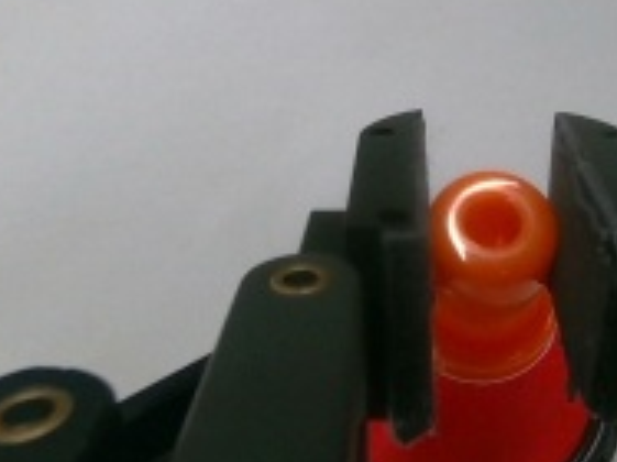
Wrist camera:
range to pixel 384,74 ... 8.4 in
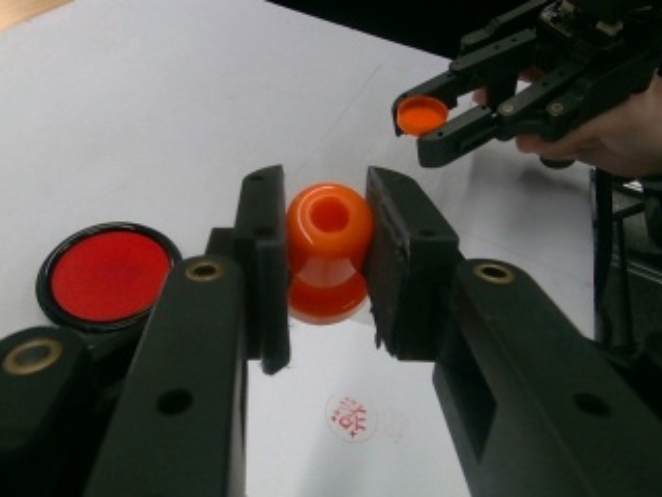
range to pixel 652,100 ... 10.1 in
